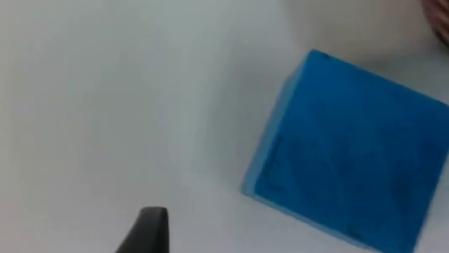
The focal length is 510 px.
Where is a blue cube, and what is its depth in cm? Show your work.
Location: (349, 155)
Edges: (322, 230), (385, 79)
Apparent size = sqrt((385 - 322)^2 + (230 - 79)^2) = 164 px
Real size: about 5.0 cm
Distance from the camera = focal length * real size / apparent size = 510 * 5.0 / 164 = 15.5 cm
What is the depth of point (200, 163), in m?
0.204
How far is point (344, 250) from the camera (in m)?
0.195
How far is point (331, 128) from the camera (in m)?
0.156
